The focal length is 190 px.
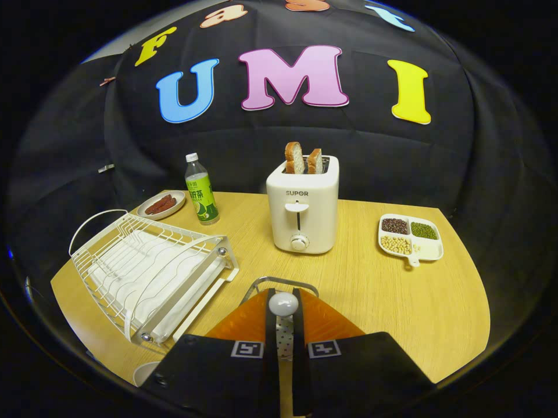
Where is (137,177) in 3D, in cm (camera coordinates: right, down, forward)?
(-74.4, -20.0, 78.6)

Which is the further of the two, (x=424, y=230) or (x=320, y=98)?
(x=320, y=98)

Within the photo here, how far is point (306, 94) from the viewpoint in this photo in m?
0.495

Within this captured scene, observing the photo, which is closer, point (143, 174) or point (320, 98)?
point (320, 98)

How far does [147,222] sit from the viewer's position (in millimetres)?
380

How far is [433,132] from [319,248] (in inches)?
25.26

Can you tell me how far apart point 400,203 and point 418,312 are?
0.548 metres

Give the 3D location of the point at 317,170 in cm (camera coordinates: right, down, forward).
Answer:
(7.3, -8.4, 35.2)

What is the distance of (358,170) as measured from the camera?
0.599 meters

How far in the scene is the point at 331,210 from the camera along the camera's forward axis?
316mm

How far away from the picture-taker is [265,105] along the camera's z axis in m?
0.536

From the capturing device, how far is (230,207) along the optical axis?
0.573 metres

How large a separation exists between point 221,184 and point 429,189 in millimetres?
827

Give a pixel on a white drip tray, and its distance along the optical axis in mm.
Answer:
(150, 273), 308 mm

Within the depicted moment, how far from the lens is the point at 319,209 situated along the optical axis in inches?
12.10

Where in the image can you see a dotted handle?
[285,338]

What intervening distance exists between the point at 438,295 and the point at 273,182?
14.63 inches

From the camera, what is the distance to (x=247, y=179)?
0.691 m

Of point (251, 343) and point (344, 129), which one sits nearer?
point (251, 343)
